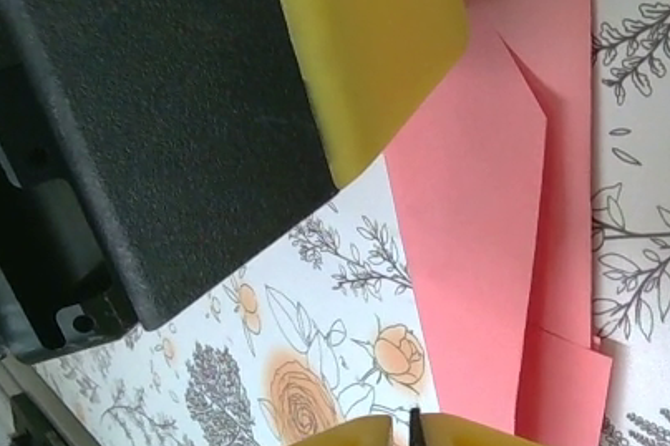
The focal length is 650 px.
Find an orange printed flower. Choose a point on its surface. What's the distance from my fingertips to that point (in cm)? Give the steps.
Where the fingertips would meet: pixel (406, 441), depth ≈ 9.3 cm
Orange printed flower: pixel (398, 349), depth ≈ 16.8 cm
Forward = object depth - fingertip depth = 16.8 - 9.3 = 7.5 cm
Right of the fingertips ≈ -0.1 cm
Down from the fingertips ≈ 0.4 cm
Distance = √(forward² + right² + down²) = √(7.5² + (-0.1)² + 0.4²) = 7.5 cm
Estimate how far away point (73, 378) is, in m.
0.39
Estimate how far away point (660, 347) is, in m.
0.12
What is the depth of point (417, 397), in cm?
16.6
